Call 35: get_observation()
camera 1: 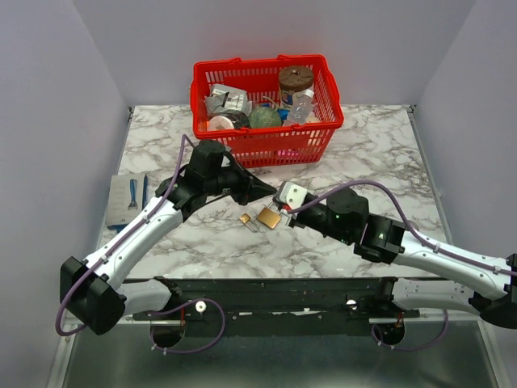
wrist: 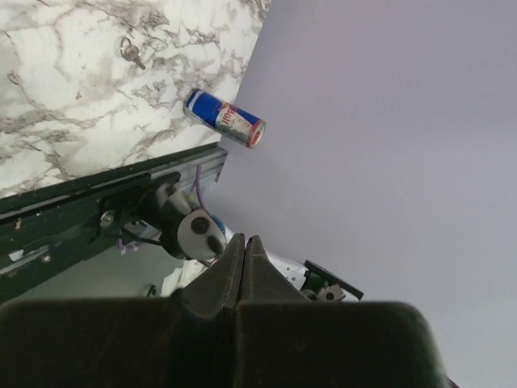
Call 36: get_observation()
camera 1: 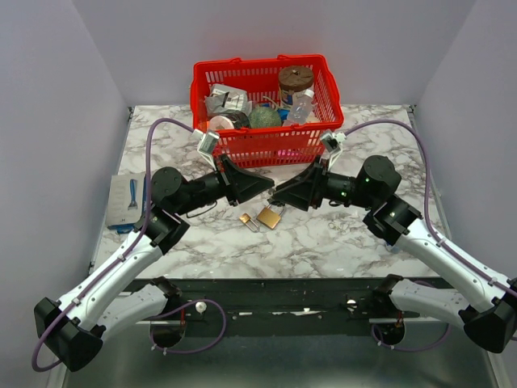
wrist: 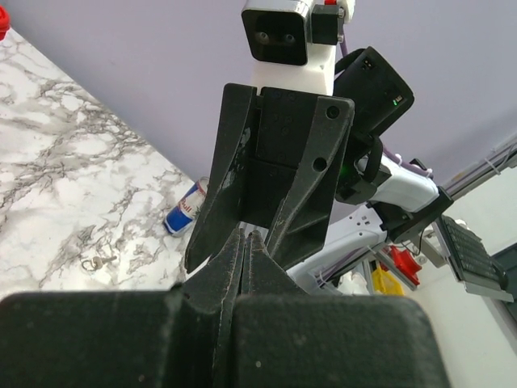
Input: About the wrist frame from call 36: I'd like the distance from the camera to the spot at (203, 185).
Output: 22.8 in.
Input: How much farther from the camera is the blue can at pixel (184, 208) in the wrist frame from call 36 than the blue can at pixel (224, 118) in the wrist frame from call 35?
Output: 3.3 in.
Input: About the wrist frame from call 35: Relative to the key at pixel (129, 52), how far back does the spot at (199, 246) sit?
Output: 5.2 in.
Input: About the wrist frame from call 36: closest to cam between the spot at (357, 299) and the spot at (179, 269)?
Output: The spot at (357, 299).
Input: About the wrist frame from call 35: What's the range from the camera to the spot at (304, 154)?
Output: 29.1 in.
